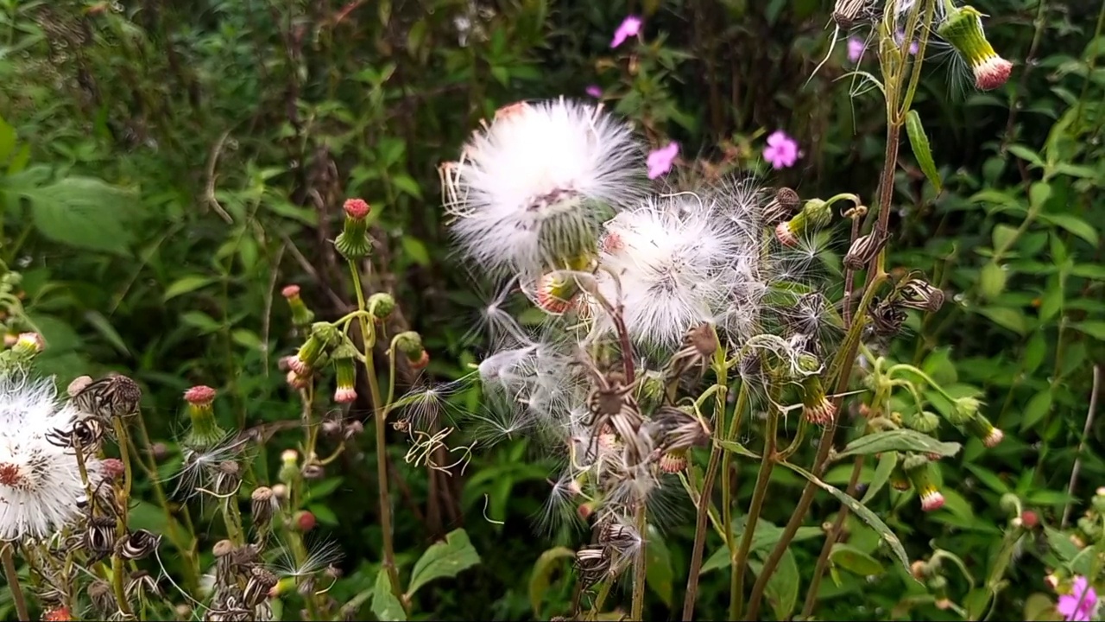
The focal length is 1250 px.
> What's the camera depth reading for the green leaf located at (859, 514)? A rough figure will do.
0.23 m, roughly.
